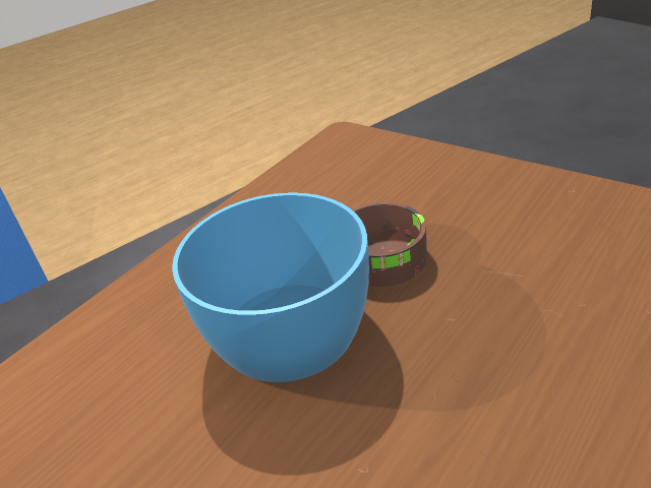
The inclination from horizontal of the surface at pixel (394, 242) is 0 deg.
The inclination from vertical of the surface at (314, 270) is 20 deg.
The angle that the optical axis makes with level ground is 37 deg.
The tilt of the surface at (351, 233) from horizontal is 87 deg.
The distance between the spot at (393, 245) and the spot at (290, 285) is 9.4 cm.
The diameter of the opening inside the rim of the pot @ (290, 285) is 12.5 cm.
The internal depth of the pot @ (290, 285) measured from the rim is 7.7 cm.
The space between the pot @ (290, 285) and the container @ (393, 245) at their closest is 0.9 cm.
